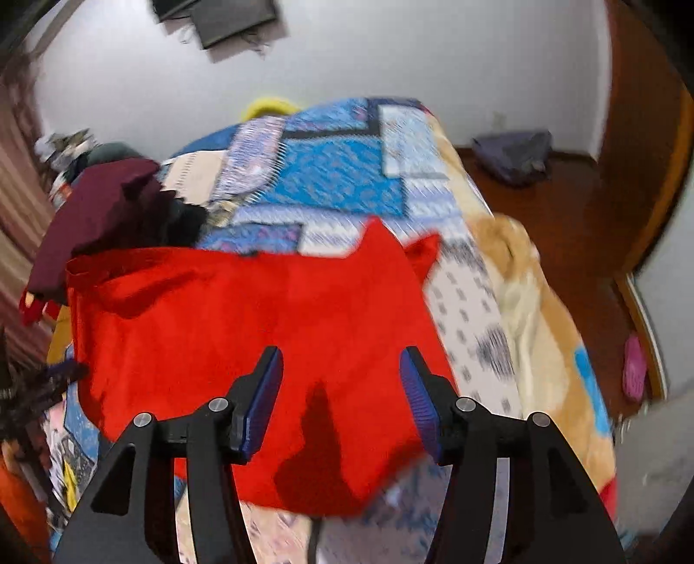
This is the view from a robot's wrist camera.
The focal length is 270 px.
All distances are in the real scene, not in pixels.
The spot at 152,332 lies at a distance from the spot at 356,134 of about 53 cm.
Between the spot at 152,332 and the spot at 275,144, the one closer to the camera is the spot at 152,332.
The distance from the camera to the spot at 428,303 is 22 cm.
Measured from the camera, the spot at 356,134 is 51 cm away.
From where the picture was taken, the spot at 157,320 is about 27 cm away.
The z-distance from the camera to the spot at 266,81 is 99 cm.
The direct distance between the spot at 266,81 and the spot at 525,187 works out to 140 cm.
